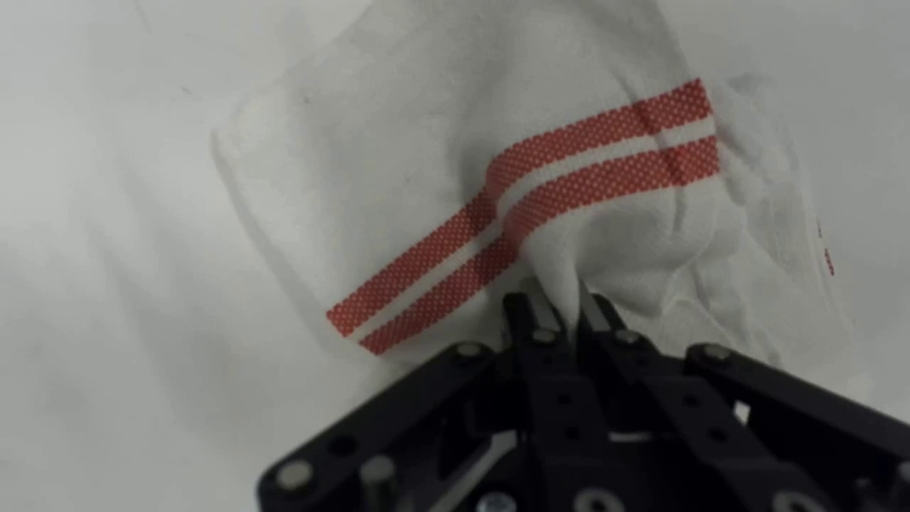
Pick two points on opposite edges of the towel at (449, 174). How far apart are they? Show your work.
Physical size: about 20.3 cm
Edge pixels: (214, 156), (811, 203)
Size in the image = sqrt((811 - 214)^2 + (203 - 156)^2) = 599 px
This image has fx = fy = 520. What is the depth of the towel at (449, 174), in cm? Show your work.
Distance = focal length * physical size / size in the image = 520 * 20.3 / 599 = 17.6 cm
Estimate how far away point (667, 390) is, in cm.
10.2
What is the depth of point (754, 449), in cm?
8.6
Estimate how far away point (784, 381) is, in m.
0.114
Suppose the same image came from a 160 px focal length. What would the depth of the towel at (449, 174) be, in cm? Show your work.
Distance = focal length * physical size / size in the image = 160 * 20.3 / 599 = 5.4 cm
